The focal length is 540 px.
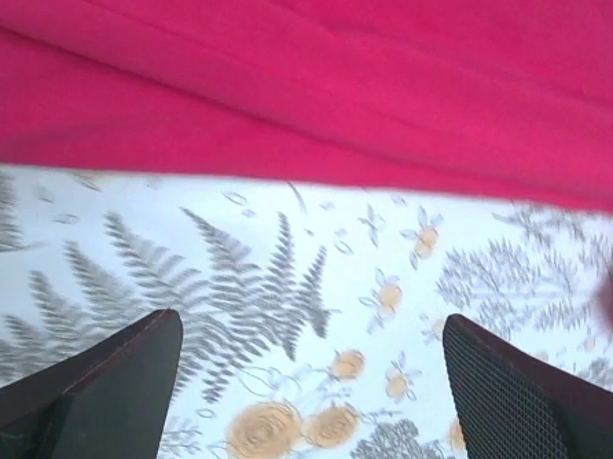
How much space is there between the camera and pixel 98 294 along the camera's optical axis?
0.223m

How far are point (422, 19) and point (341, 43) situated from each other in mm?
44

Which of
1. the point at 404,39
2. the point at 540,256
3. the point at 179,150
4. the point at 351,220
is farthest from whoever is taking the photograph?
the point at 540,256

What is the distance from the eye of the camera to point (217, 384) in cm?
25.8

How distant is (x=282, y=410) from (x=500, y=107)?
0.612 ft

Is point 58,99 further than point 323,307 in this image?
No

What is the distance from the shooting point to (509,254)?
0.992 feet

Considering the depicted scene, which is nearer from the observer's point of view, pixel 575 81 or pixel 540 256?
pixel 575 81

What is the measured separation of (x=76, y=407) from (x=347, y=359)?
21.0 centimetres

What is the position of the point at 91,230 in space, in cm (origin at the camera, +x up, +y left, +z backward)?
(0.0, 8.5, -21.4)

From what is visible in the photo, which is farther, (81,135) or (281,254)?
(281,254)

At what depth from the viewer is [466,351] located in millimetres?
123

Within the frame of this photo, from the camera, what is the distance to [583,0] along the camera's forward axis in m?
0.259

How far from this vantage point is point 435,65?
9.22 inches

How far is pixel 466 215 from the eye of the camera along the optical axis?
0.923 feet

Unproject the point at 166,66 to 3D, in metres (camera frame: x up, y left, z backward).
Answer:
(0.057, 0.048, -0.191)

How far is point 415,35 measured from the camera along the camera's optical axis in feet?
0.764

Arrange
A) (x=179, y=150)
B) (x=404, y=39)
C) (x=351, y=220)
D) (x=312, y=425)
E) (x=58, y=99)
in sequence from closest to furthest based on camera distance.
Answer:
(x=58, y=99) < (x=179, y=150) < (x=404, y=39) < (x=351, y=220) < (x=312, y=425)

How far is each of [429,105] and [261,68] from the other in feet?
0.270

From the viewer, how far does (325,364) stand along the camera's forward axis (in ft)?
0.913

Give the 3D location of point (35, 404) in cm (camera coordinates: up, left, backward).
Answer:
(-2.7, 4.1, -8.1)

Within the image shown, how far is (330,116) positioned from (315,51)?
0.026 meters

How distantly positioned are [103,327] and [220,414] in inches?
2.97
